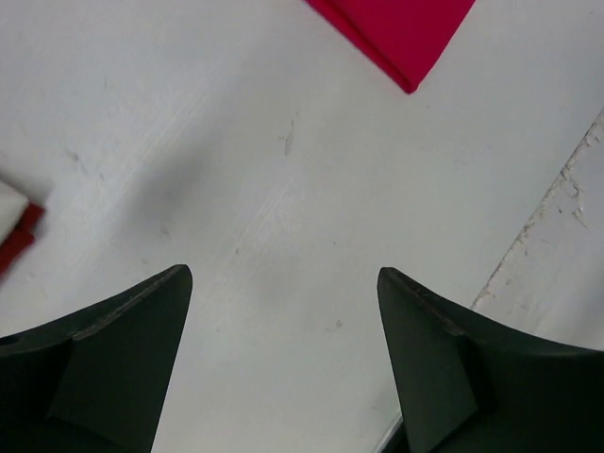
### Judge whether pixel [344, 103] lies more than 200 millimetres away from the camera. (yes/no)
Yes

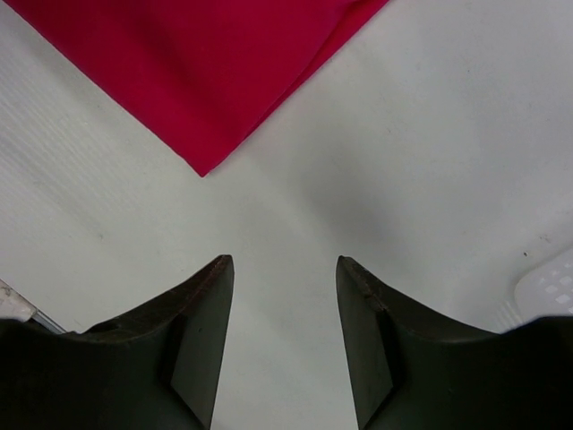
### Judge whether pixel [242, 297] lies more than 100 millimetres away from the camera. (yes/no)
Yes

